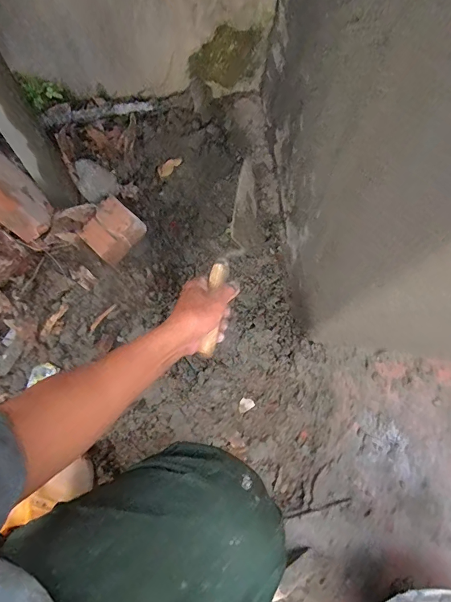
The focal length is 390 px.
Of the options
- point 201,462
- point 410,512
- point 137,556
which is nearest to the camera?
point 137,556

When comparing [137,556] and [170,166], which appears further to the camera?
[170,166]

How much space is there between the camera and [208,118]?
31.25 inches

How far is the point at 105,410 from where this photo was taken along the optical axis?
424mm

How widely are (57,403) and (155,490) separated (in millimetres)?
137

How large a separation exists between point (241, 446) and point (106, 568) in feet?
1.13

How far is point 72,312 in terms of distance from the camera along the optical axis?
0.69 meters

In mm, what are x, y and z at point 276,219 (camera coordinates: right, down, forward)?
(96, -154, 735)

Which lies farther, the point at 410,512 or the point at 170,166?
the point at 170,166

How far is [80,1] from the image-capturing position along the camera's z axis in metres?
0.59

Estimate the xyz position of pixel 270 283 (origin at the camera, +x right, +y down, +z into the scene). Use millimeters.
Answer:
(85, -33, 734)

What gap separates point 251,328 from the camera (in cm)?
71.1

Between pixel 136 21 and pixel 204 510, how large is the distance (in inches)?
27.53

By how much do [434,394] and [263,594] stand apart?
432 millimetres

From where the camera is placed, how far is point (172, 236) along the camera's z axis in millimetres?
754

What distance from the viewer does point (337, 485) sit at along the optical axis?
608mm

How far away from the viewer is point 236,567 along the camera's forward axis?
0.33 m

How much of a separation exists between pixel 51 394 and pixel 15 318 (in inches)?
13.99

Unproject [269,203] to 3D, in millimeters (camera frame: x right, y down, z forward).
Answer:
(85, -188, 751)

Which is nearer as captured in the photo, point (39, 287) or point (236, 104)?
point (39, 287)

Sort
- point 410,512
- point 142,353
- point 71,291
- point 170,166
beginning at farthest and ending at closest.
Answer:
1. point 170,166
2. point 71,291
3. point 410,512
4. point 142,353

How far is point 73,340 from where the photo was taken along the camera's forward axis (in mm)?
689

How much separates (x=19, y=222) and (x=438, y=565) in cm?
86.7
